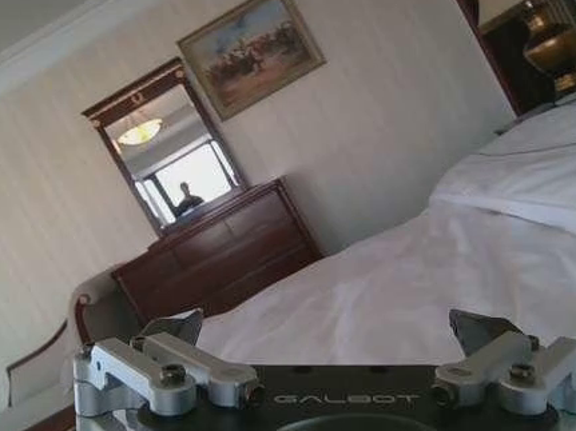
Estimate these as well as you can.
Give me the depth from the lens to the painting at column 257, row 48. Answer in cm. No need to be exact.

About 346 cm

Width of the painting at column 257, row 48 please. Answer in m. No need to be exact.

About 0.80 m

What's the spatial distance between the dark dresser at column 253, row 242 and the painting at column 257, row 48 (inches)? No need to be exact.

About 51 in

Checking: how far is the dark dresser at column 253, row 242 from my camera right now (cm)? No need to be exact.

About 309 cm

